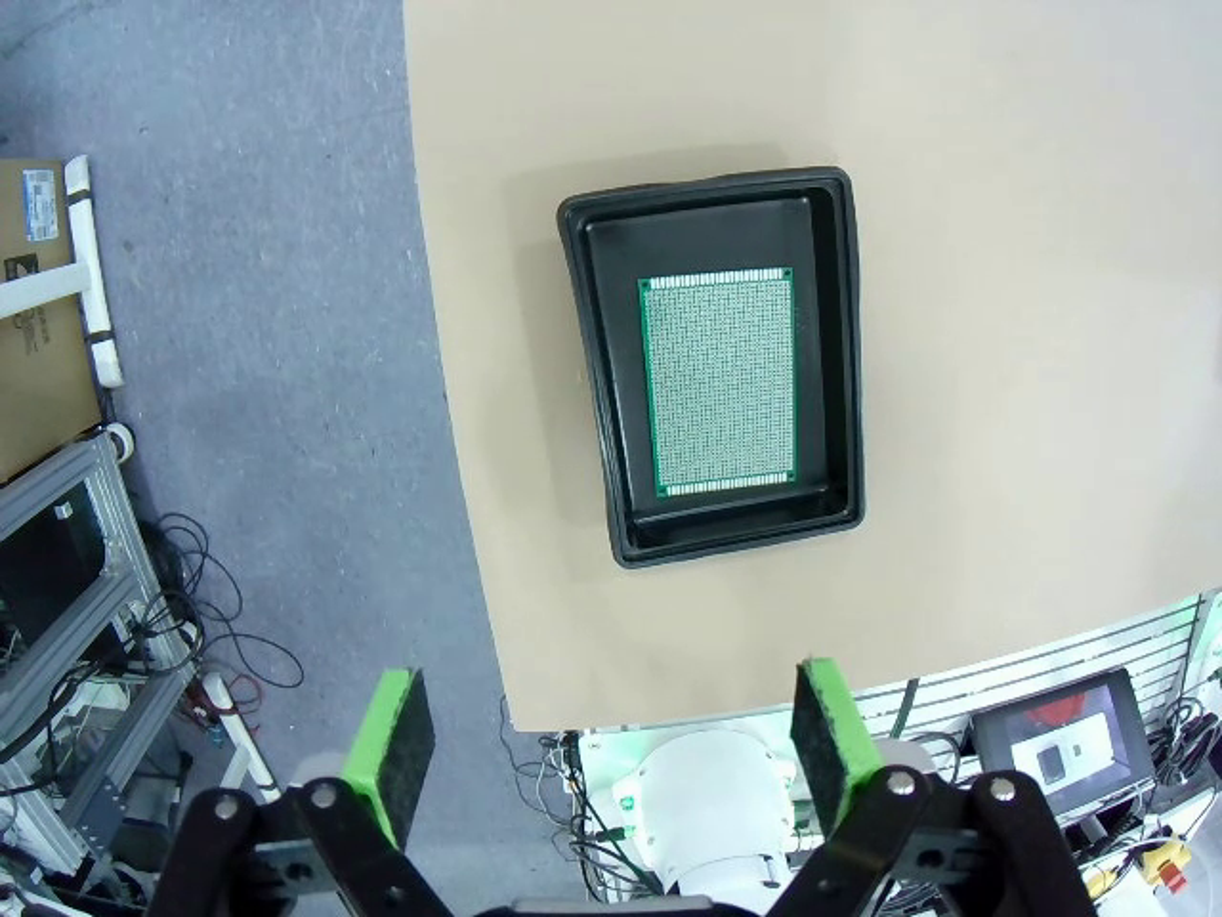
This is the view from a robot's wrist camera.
Operator: What does the flat BCB measure across?
Robot: 7.8 cm
